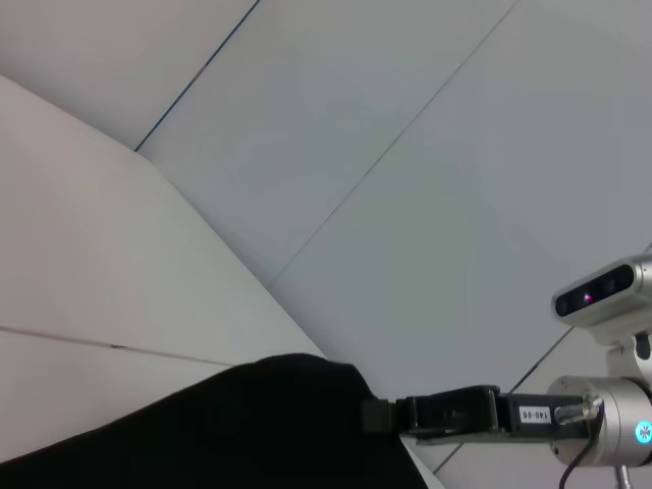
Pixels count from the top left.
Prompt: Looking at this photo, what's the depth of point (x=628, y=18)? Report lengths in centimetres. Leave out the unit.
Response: 87.5

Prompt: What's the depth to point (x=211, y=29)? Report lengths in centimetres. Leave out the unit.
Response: 110.8

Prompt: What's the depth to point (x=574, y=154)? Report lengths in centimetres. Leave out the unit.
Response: 86.4

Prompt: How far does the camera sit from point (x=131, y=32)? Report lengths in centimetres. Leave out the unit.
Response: 101.8

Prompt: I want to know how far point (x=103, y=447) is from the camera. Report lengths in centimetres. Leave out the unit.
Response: 35.4

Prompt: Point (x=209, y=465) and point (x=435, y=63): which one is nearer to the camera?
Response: point (x=209, y=465)

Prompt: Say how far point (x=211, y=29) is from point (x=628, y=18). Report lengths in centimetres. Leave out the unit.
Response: 66.8

